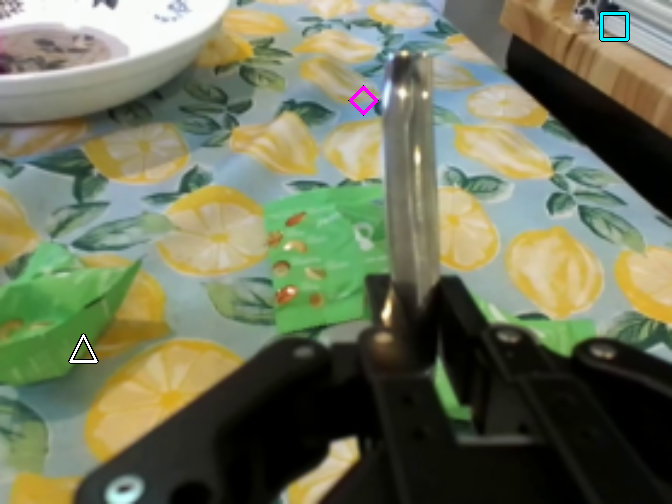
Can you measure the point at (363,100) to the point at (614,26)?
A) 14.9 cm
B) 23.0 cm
B

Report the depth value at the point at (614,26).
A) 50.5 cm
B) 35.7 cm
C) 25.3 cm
A

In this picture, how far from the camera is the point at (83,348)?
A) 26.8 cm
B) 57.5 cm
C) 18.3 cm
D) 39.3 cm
A

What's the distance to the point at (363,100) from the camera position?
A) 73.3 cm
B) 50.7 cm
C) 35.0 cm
B

